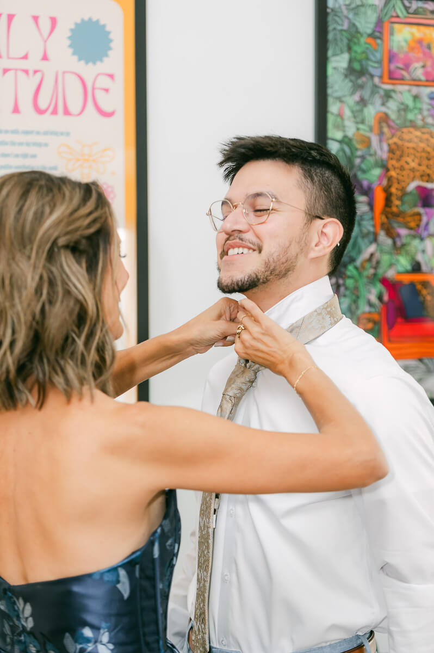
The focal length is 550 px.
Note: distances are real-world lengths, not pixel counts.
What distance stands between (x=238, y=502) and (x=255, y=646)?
0.26 metres

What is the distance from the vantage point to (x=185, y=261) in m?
1.75

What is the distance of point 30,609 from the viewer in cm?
84

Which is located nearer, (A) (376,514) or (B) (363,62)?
(A) (376,514)

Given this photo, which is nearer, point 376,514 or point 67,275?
point 67,275

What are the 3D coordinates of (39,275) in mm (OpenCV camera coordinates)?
(-248, -71, 768)

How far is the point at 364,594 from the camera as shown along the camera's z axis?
3.36 ft

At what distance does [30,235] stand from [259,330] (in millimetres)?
456

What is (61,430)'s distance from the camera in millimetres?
792

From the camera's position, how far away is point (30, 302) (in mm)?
769

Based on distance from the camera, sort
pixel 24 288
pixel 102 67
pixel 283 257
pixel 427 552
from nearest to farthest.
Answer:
pixel 24 288
pixel 427 552
pixel 283 257
pixel 102 67

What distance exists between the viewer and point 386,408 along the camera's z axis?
977mm

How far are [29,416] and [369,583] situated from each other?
70 cm

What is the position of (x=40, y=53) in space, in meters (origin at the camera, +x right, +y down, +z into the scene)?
(-0.52, -0.80, 1.62)

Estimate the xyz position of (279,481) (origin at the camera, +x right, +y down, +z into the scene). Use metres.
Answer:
(0.09, 0.22, 0.77)

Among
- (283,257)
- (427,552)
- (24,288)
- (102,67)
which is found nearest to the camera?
(24,288)

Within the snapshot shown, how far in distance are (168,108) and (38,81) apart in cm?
39

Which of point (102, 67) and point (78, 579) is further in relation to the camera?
point (102, 67)

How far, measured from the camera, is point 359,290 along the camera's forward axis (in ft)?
5.96

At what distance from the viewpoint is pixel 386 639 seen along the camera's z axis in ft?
5.87

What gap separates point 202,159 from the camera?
1.74 m

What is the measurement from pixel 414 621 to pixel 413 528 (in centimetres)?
15

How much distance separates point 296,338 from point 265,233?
0.24 metres
